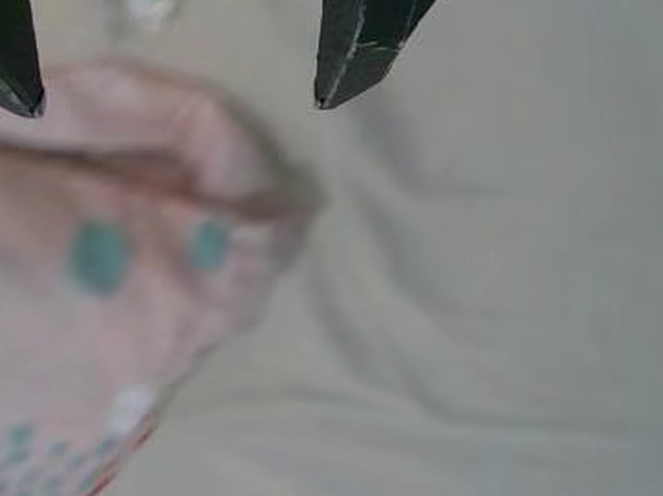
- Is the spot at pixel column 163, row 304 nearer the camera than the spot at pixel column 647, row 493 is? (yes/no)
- Yes.
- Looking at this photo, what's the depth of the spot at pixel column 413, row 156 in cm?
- 49.6 centimetres.
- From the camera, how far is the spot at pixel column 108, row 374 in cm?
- 43.7 centimetres.
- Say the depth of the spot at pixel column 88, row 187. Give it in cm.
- 41.5 centimetres.
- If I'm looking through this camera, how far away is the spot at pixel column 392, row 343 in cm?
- 62.5 centimetres.
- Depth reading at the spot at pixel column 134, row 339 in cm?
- 42.6 centimetres.
